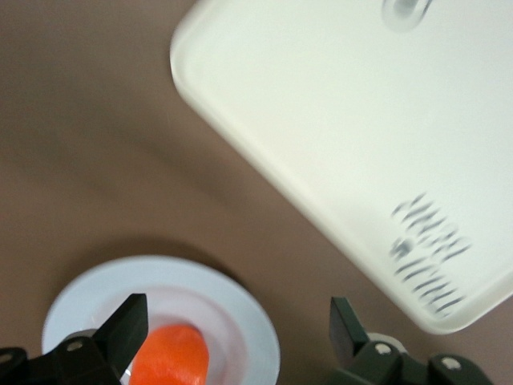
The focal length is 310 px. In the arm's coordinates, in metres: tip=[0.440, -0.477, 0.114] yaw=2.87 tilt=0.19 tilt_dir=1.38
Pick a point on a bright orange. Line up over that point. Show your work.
Bright orange: at (171, 357)
Spot straight below the gripper: (244, 233)
Gap right in the picture: about -0.065 m
Gap up in the picture: about -0.099 m
Picture right, in the arm's axes = (cos(yaw), sin(yaw)) = (cos(2.87), sin(2.87)) = (-0.963, 0.268)
Picture up, in the arm's axes = (-sin(yaw), cos(yaw)) = (-0.268, -0.963)
Move = gap right * picture right + gap up * picture up = -0.065 * (-0.963, 0.268) + (-0.099) * (-0.268, -0.963) = (0.089, 0.078) m
Target = tip + move = (0.440, -0.477) + (0.089, 0.078) = (0.529, -0.399) m
Distance to move = sqrt(0.089^2 + 0.078^2) = 0.118 m
Lined up before moving (within 0.02 m)? 0.118 >= 0.02, so no
